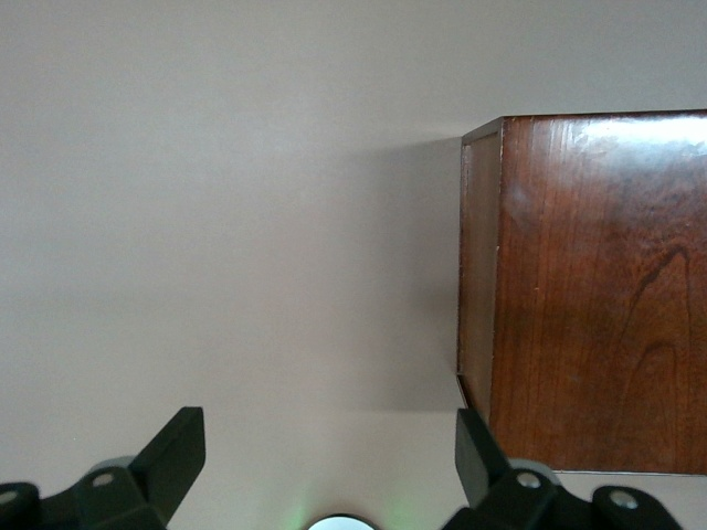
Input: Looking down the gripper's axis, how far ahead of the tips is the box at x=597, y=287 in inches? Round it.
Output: roughly 9 inches
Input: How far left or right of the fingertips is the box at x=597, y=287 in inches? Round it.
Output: 9 inches right
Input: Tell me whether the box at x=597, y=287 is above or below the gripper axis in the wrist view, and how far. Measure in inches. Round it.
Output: 1 inch up
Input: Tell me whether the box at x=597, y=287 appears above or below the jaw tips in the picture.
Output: above
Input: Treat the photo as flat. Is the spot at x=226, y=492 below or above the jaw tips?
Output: below
